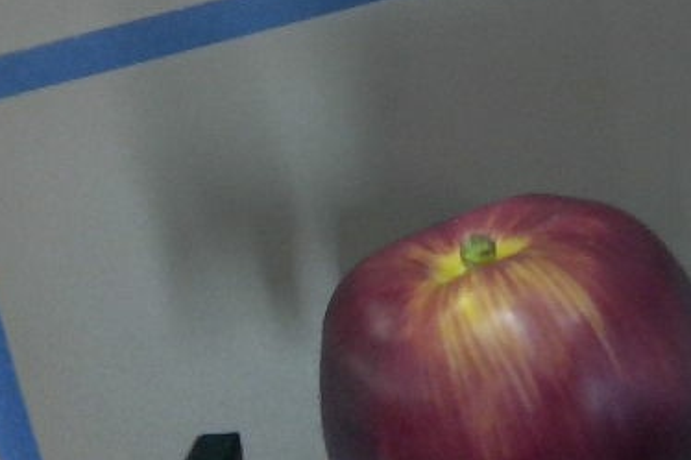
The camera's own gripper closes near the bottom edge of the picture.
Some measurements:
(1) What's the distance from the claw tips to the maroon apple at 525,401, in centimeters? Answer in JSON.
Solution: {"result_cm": 1.1}
